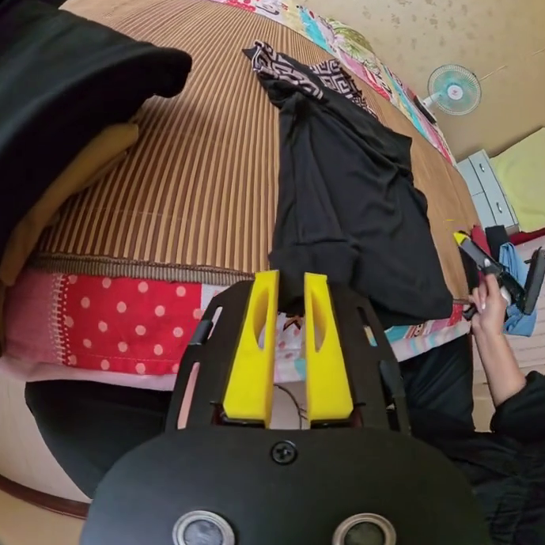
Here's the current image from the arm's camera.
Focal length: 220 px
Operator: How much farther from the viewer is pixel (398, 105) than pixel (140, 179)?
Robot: About 644 mm
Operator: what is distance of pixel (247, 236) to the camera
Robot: About 242 mm
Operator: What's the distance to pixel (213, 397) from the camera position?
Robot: About 64 mm
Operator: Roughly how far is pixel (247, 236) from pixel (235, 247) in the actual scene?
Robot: About 20 mm
